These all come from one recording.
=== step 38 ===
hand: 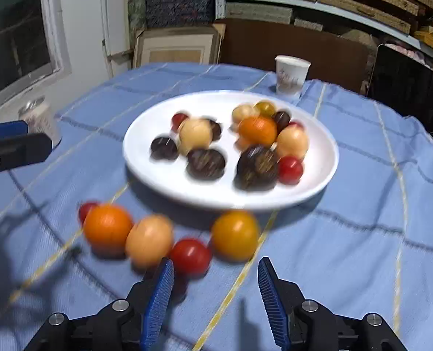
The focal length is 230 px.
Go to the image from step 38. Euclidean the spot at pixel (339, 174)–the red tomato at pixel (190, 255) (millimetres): 217
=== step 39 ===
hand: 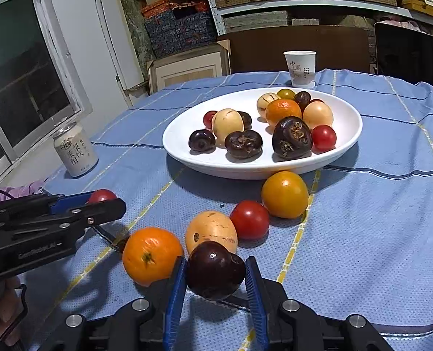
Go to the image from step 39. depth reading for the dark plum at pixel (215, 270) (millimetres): 102
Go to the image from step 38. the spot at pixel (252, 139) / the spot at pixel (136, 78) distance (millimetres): 454
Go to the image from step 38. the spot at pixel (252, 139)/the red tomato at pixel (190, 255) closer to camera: red tomato at pixel (190, 255)
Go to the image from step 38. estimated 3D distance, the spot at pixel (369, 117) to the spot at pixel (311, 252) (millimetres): 414
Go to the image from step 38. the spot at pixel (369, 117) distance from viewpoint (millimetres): 420
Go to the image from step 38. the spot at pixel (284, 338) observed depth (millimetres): 60
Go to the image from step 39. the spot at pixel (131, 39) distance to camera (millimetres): 1380
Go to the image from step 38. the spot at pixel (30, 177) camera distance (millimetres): 262
